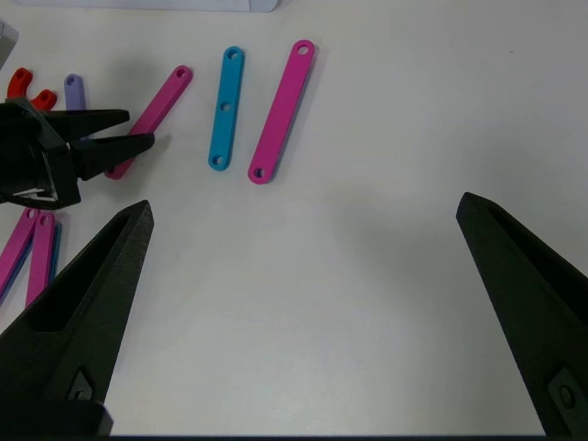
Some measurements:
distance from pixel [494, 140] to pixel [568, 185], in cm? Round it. 6 cm
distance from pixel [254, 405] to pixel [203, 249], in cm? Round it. 13 cm
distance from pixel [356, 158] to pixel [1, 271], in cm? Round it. 35 cm
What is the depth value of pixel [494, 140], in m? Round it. 0.30 m
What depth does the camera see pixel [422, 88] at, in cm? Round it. 32 cm
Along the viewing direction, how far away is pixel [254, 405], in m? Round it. 0.30 m
